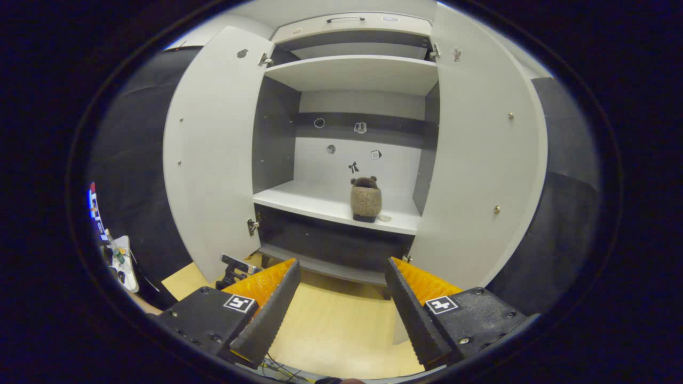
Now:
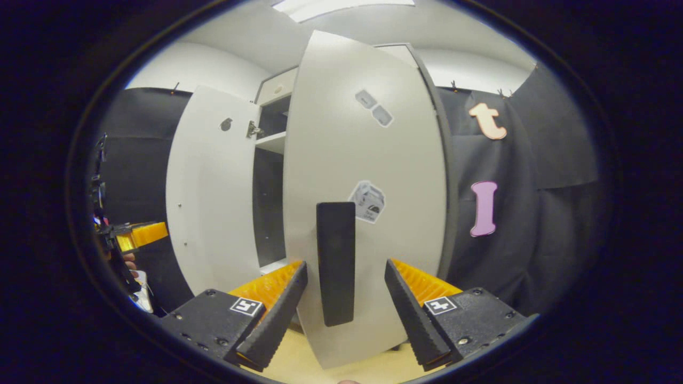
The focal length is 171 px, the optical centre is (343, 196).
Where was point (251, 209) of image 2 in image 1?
[251, 132]
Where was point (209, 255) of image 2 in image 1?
[205, 178]
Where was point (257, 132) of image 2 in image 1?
[268, 62]
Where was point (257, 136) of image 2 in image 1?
[267, 65]
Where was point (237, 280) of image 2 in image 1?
[230, 209]
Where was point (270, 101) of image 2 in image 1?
[285, 40]
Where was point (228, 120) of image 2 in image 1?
[244, 51]
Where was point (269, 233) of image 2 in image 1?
[265, 159]
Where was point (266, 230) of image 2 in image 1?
[263, 156]
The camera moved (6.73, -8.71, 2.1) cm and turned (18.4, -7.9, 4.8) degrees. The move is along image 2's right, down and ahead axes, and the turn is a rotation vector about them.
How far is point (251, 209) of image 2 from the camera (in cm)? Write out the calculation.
Match in image 1: (251, 132)
Lens distortion: too large to triangulate
Depth ≈ 46.0 cm
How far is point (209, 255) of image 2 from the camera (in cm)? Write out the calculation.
Match in image 1: (205, 178)
Lens distortion: too large to triangulate
Depth ≈ 30.2 cm
